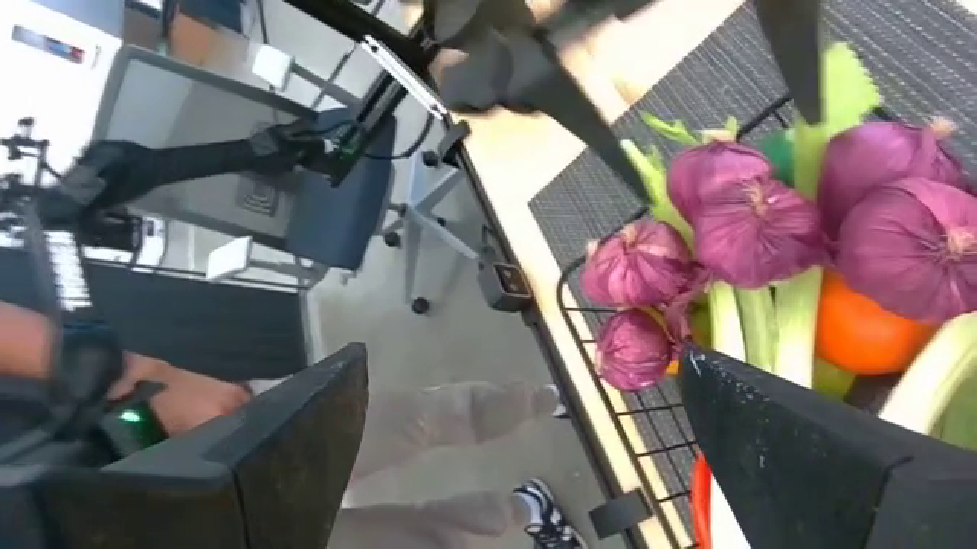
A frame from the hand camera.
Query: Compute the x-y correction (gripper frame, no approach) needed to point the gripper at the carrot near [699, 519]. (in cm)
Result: right 11.9 / down 18.3
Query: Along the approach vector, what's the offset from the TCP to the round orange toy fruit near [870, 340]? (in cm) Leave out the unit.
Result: 11.3
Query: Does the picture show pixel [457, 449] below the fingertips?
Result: yes
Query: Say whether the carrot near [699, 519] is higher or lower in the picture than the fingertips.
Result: lower
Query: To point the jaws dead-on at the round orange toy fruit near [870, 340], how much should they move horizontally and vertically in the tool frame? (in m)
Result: right 0.174 / down 0.055
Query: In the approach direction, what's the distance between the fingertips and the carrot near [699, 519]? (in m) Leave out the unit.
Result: 0.129
